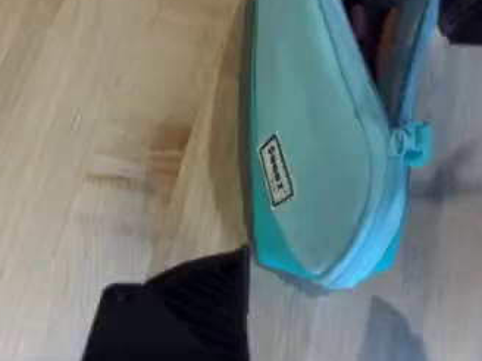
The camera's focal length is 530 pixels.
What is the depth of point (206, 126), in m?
0.308
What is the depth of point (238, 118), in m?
0.315
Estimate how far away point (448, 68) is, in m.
0.368
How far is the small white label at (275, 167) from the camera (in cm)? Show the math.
Actual size ≈ 3.3 cm
Edge pixels: (268, 140), (284, 201)
Size in pixels = √((284 − 268)² + (201 − 140)²) = 63 px
Depth = focal length × actual size / size in pixels = 530 × 3.3 / 63 = 27.8 cm
